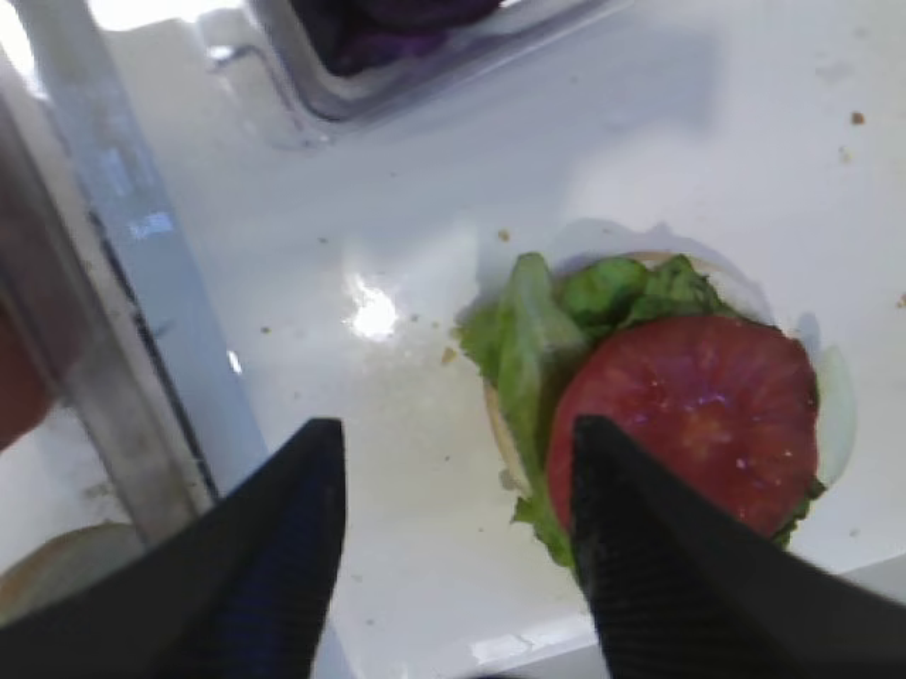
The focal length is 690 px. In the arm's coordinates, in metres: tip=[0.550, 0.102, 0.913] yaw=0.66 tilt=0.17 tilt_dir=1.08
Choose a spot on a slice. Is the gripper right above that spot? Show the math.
Slice: pixel (685, 419)
Going straight down, the gripper lands at: (410, 323)
Offset right in the image ≈ 0.063 m
Offset up in the image ≈ -0.015 m
Image right, in the arm's axes = (cos(yaw), sin(yaw)) = (cos(0.66), sin(0.66)) = (0.790, 0.613)
Image up, in the arm's axes = (-sin(yaw), cos(yaw)) = (-0.613, 0.790)
Move = offset right × image right + offset up × image up = 0.063 × (0.790, 0.613) + (-0.015) × (-0.613, 0.790) = (0.059, 0.027) m
New position = tip + move = (0.550, 0.102) + (0.059, 0.027) = (0.609, 0.129) m
Length of the move = √(0.059² + 0.027²) = 0.065 m
Lined up (within 0.02 m)? 0.065 ≥ 0.02, so no
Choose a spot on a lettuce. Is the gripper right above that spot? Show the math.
Lettuce: pixel (530, 347)
Going straight down, the gripper lands at: (410, 323)
Offset right in the image ≈ 0.026 m
Offset up in the image ≈ 0.003 m
Image right, in the arm's axes = (cos(yaw), sin(yaw)) = (cos(0.66), sin(0.66)) = (0.790, 0.613)
Image up, in the arm's axes = (-sin(yaw), cos(yaw)) = (-0.613, 0.790)
Move = offset right × image right + offset up × image up = 0.026 × (0.790, 0.613) + 0.003 × (-0.613, 0.790) = (0.019, 0.018) m
New position = tip + move = (0.550, 0.102) + (0.019, 0.018) = (0.569, 0.120) m
Length of the move = √(0.019² + 0.018²) = 0.026 m
Lined up (within 0.02 m)? 0.026 ≥ 0.02, so no
